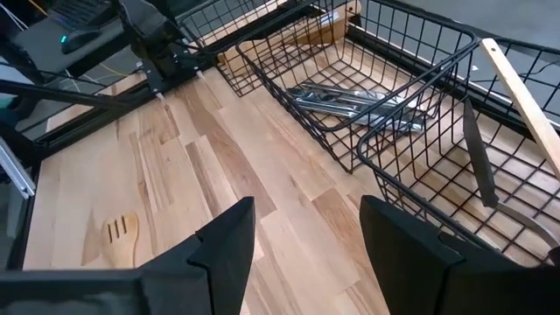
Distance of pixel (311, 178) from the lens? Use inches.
16.3 inches.
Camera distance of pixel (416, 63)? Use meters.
Looks like 0.479 meters.
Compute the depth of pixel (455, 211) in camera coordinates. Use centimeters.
The camera is 32.8 centimeters from pixel (455, 211).
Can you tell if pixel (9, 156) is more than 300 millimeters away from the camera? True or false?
true
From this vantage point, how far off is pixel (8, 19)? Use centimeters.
I'd estimate 270.4 centimeters.
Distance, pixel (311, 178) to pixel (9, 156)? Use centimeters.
That's roughly 62.6 centimeters.
